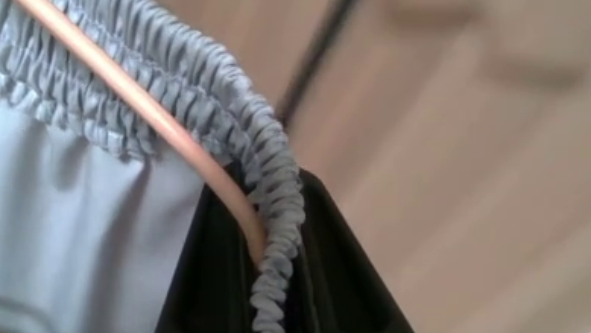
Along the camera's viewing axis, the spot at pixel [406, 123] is 803 millimetres out.
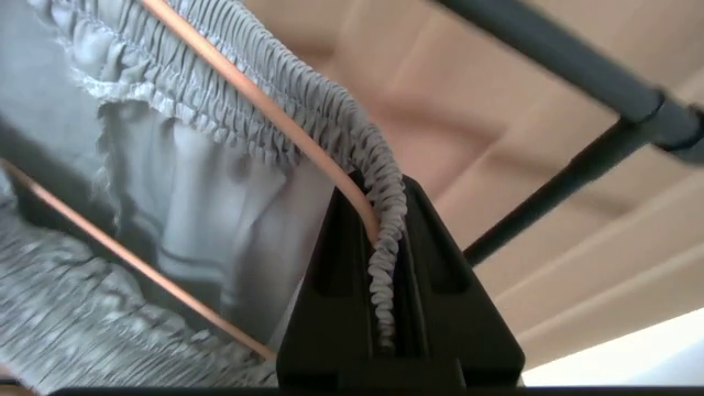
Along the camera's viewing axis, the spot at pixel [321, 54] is 365 millimetres out.
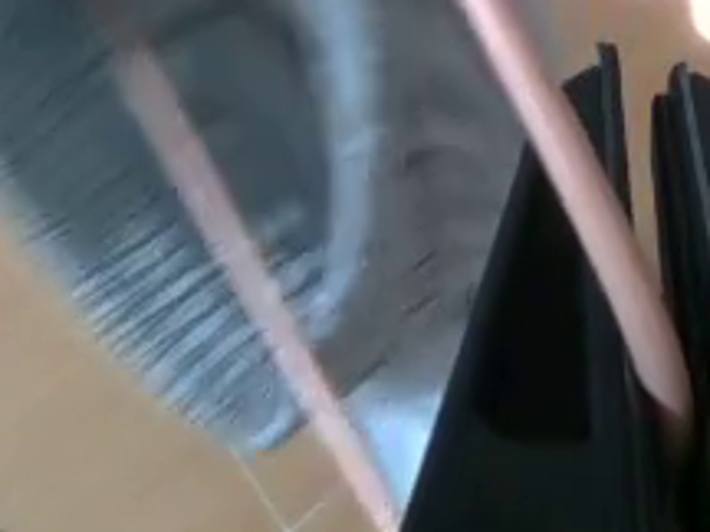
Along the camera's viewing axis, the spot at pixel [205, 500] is 1243 millimetres out.
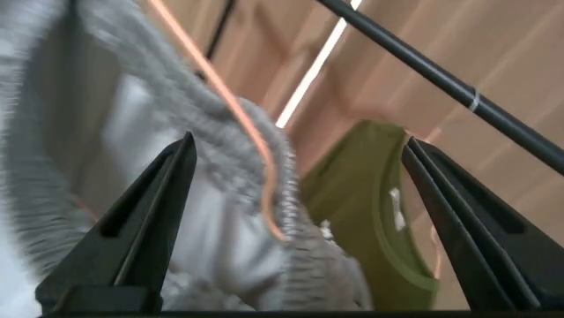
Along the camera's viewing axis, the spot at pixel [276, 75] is 683 millimetres out.
